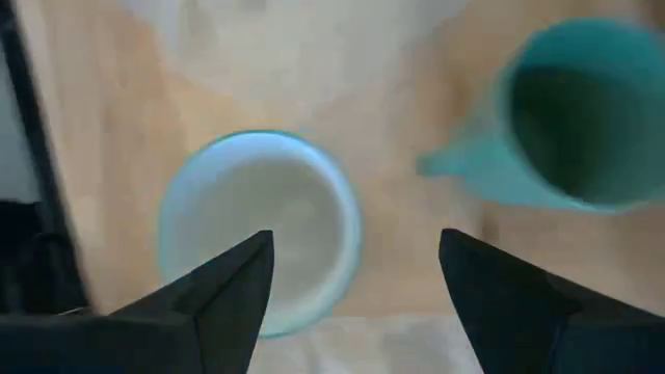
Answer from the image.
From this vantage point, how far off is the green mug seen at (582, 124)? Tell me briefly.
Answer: The range from the camera to the green mug seen at (582, 124) is 204 millimetres.
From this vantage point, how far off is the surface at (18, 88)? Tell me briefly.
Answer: The range from the camera to the surface at (18, 88) is 256 millimetres.
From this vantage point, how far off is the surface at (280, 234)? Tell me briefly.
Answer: The range from the camera to the surface at (280, 234) is 226 millimetres.
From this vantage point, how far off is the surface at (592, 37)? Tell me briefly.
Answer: The range from the camera to the surface at (592, 37) is 161 millimetres.
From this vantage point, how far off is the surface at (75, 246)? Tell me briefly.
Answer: The range from the camera to the surface at (75, 246) is 243 millimetres.
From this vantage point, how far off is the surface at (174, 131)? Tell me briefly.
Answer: The range from the camera to the surface at (174, 131) is 249 millimetres.
